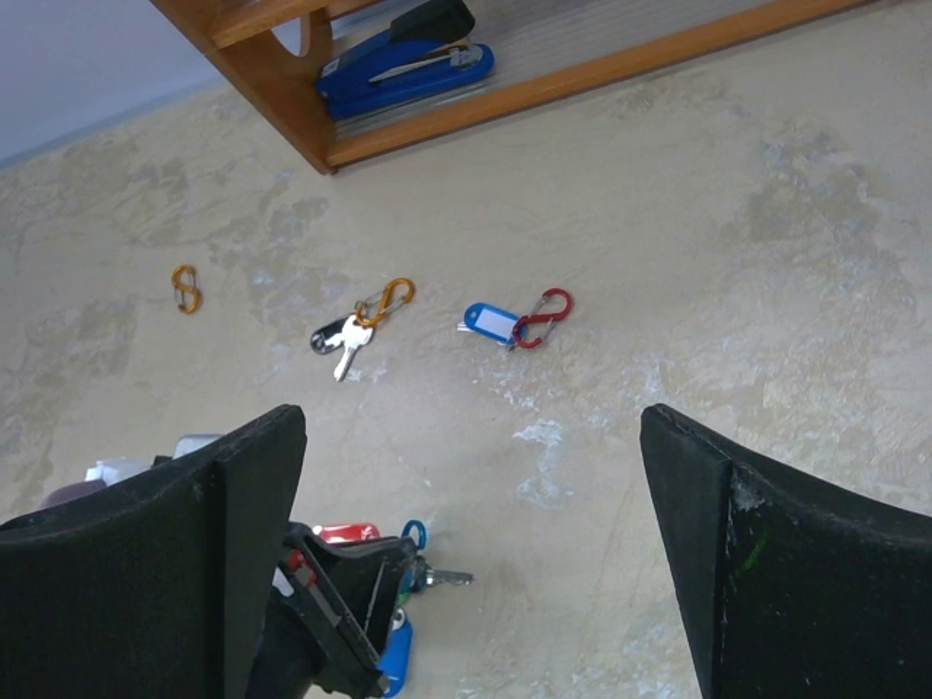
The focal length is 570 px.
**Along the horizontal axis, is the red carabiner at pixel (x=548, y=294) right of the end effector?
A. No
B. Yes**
B. Yes

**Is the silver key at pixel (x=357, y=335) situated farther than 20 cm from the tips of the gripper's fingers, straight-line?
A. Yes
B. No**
A. Yes

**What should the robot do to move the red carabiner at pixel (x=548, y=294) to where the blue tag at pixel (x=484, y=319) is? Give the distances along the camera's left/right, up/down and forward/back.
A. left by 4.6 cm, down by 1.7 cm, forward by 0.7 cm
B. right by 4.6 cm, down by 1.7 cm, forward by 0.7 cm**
A. left by 4.6 cm, down by 1.7 cm, forward by 0.7 cm

